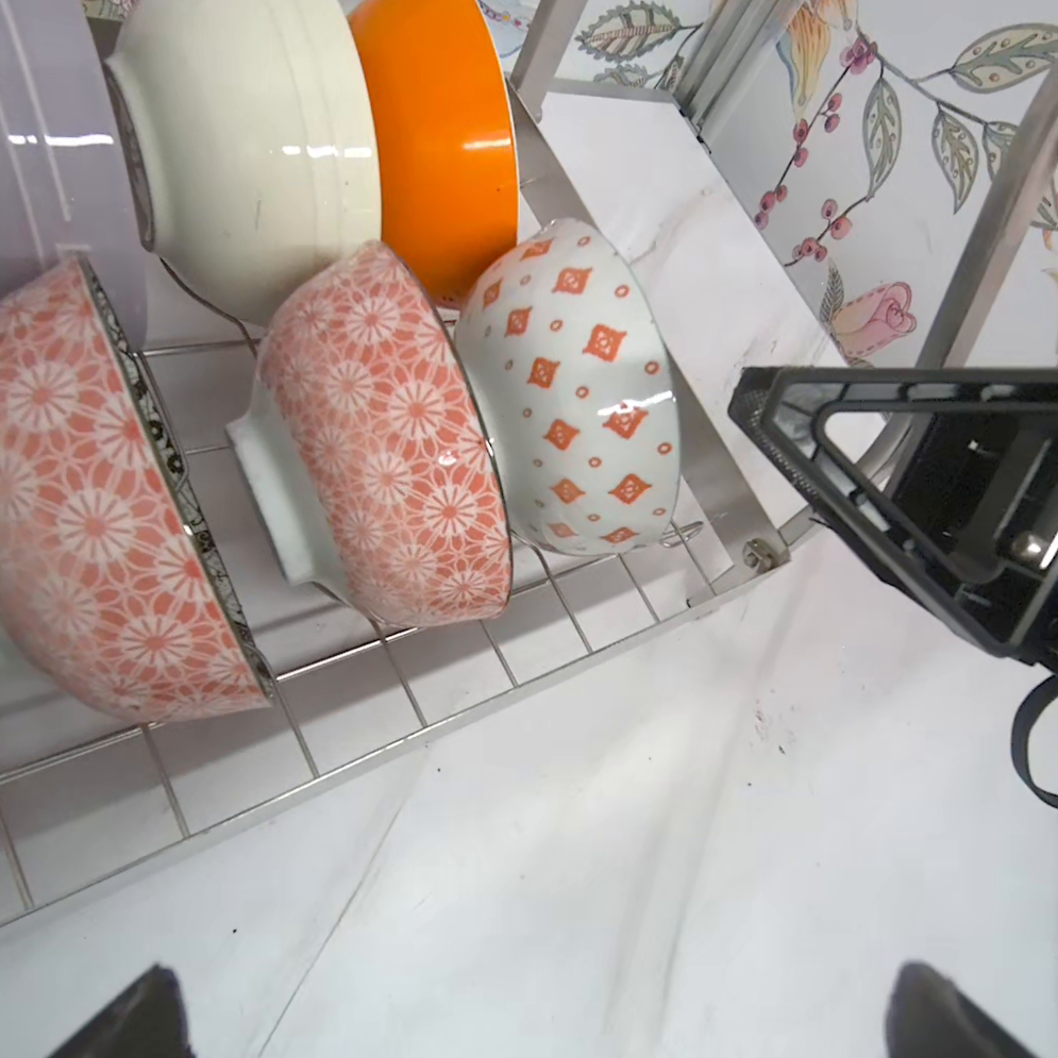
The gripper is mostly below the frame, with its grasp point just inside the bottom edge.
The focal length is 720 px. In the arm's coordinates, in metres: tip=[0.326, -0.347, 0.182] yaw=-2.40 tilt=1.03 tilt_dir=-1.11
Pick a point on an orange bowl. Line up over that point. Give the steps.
Orange bowl: at (419, 28)
Spot straight below the gripper: (305, 1023)
Offset right in the image: about -0.028 m, after correcting for the viewing angle (in raw pixels, the point is right of the landing spot)
Offset up in the image: about 0.282 m
Image right, in the arm's axes = (cos(yaw), sin(yaw)) = (cos(-2.40), sin(-2.40)) = (-0.737, -0.675)
Image up, in the arm's axes = (-sin(yaw), cos(yaw)) = (0.675, -0.737)
Move = offset right * image right + offset up * image up = -0.028 * (-0.737, -0.675) + 0.282 * (0.675, -0.737) = (0.211, -0.189) m
New position = tip + move = (0.326, -0.347) + (0.211, -0.189) = (0.537, -0.536) m
Distance to move = sqrt(0.211^2 + (-0.189)^2) = 0.283 m
Lined up to begin with (within 0.02 m)? 0.283 >= 0.02, so no
